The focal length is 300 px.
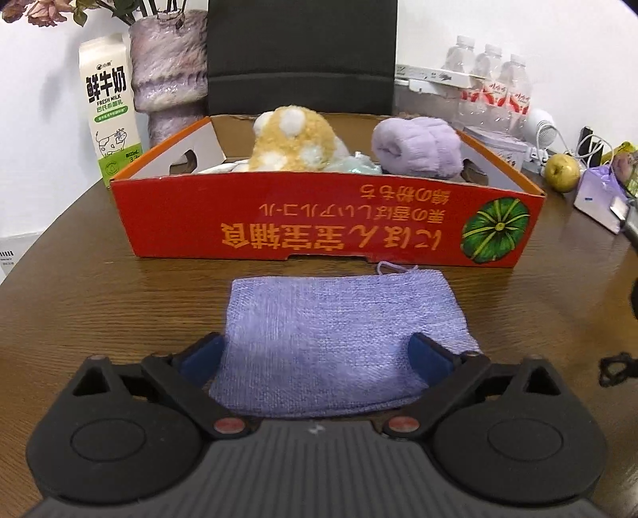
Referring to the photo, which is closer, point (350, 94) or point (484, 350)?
point (484, 350)

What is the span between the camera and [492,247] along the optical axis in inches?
7.87

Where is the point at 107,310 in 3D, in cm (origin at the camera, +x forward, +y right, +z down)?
(17.3, -15.0, 3.2)

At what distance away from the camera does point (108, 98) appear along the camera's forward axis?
28.1 centimetres

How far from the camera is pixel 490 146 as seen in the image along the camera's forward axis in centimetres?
36.9

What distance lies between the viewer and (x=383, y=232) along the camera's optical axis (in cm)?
19.6

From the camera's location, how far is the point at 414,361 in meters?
0.133

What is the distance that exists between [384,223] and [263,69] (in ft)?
0.959

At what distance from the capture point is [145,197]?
0.178 meters

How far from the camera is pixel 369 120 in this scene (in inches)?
13.75

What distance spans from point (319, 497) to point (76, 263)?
0.290 m

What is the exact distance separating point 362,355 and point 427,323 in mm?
44

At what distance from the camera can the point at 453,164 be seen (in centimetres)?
20.3

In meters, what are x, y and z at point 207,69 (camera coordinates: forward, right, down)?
(0.319, -0.148, -0.267)

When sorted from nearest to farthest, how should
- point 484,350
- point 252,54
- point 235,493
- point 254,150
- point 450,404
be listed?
point 235,493
point 450,404
point 484,350
point 254,150
point 252,54

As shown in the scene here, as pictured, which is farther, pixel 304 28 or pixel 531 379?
pixel 304 28

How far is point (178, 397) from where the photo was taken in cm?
6.8

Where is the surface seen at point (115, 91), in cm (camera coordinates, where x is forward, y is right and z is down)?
(28.4, -27.6, -23.8)

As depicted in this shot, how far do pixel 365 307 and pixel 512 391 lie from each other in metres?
0.108

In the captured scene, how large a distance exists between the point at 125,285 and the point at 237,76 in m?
0.302

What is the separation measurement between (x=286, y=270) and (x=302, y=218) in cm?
4.0

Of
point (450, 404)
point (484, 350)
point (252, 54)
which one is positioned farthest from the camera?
point (252, 54)

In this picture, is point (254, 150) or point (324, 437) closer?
point (324, 437)
